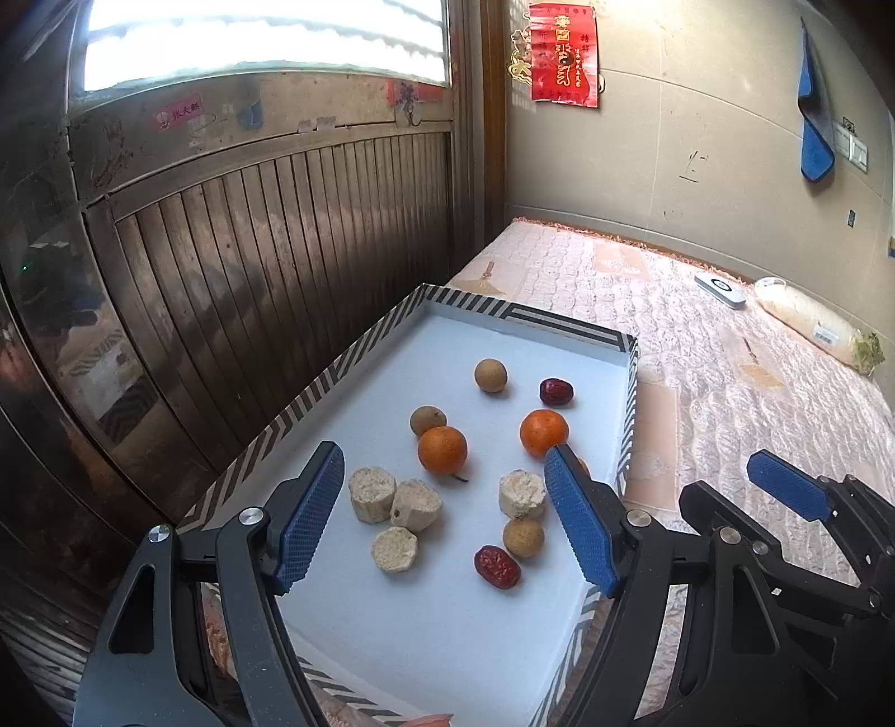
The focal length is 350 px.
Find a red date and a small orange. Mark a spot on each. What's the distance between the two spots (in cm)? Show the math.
Red date: at (495, 566), depth: about 16.1 cm
Small orange: at (545, 428), depth: about 21.7 cm
Offset in the image plane: about 7.8 cm
Depth offset = 21.7 - 16.1 = 5.6 cm
Total distance = sqrt(offset in the image plane^2 + depth offset^2) = sqrt(7.8^2 + 5.6^2) = 9.6 cm
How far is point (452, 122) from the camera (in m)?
0.547
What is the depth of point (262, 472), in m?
0.210
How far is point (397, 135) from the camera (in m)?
0.418
